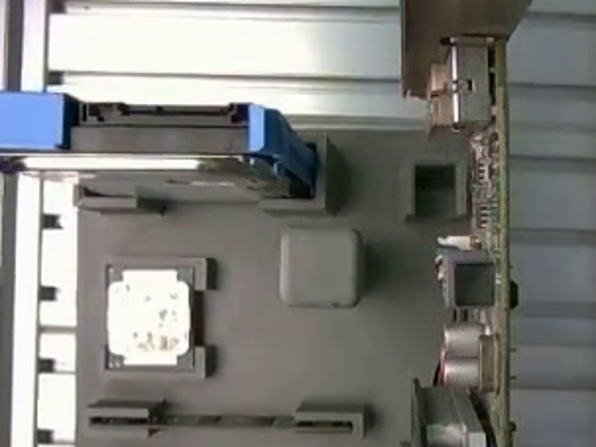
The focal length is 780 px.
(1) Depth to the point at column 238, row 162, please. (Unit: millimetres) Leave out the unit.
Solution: 285
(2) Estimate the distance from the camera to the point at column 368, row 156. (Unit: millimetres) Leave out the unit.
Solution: 424
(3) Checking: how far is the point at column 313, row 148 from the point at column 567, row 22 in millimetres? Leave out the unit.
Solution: 160
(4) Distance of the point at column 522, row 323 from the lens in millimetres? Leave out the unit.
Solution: 410
